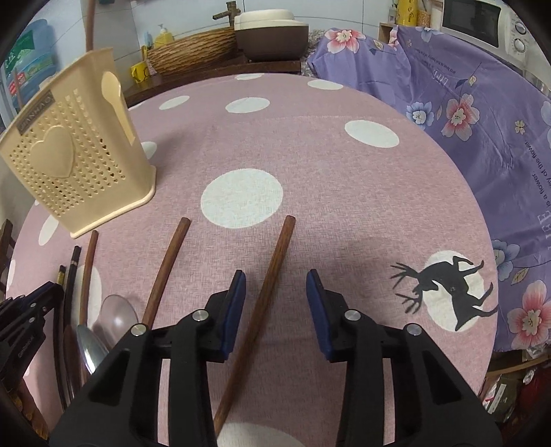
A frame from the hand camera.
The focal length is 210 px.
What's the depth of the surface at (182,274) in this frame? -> approximately 0.137 m
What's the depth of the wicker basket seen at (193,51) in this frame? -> approximately 0.493 m
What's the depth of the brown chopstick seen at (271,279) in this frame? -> approximately 0.130 m
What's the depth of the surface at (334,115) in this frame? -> approximately 0.259 m
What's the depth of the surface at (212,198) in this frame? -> approximately 0.177 m
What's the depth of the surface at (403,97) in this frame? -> approximately 0.563 m
